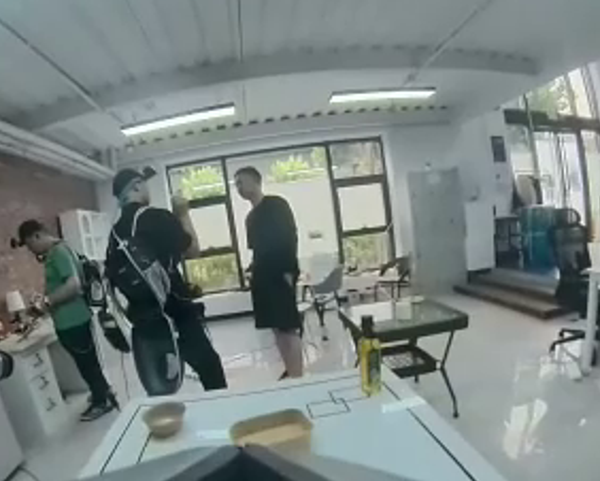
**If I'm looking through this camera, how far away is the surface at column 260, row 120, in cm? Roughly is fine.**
approximately 469 cm

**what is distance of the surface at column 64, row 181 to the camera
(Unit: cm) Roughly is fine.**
approximately 352 cm

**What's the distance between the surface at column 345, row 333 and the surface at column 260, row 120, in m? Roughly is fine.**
approximately 3.24 m

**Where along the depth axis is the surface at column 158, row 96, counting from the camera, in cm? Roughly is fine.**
approximately 280 cm

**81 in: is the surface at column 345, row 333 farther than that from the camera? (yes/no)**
yes

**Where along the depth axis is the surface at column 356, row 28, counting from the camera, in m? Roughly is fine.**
approximately 2.70 m

